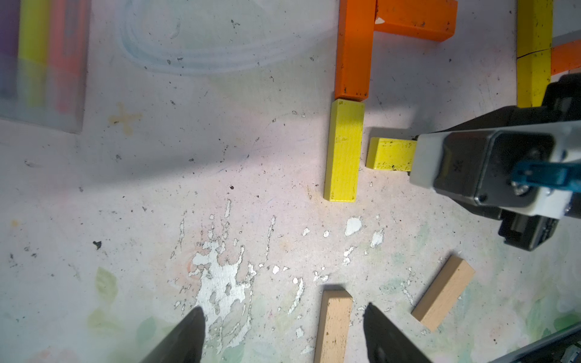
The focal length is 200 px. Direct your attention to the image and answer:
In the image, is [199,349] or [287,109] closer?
[199,349]

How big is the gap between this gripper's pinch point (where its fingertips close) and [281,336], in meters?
0.16

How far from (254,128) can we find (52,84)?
14.4cm

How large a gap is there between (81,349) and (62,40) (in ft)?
0.77

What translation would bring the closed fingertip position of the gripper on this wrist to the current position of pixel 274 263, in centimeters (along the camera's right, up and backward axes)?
(-1.0, -1.7, -11.3)

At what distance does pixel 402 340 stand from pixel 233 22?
0.22m

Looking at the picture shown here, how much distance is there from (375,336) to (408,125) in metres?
0.21

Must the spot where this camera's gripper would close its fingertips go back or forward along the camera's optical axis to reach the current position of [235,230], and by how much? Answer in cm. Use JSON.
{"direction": "forward", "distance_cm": 10.0}

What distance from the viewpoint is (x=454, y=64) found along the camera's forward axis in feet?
0.73

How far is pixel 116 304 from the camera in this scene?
18.2 centimetres

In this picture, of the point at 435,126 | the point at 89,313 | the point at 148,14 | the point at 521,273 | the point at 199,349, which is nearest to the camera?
the point at 199,349

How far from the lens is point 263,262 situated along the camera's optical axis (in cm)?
20.6

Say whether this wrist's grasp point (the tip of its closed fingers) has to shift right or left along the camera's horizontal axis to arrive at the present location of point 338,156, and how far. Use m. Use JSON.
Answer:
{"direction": "right", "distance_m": 0.051}

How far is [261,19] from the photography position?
0.17 meters

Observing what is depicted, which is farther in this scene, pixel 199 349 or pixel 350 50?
pixel 350 50

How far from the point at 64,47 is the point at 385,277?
34.7cm

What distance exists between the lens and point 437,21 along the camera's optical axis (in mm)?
196

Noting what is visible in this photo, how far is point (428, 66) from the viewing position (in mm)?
215

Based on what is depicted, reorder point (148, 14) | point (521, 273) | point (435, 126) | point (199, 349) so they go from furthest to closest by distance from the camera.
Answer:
point (521, 273) > point (435, 126) > point (148, 14) > point (199, 349)

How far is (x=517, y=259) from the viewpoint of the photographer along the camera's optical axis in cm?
28.9

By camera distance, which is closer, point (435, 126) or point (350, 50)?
point (350, 50)

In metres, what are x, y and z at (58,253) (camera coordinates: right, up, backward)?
(-0.186, -0.046, -0.167)

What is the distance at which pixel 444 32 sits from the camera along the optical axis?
0.20 m

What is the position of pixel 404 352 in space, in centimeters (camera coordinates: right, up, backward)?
(3.8, -4.7, -6.4)

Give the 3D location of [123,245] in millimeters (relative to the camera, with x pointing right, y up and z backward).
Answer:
(-139, -42, -176)

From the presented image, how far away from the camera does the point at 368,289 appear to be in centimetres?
23.8

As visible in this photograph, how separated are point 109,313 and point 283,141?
21.4cm
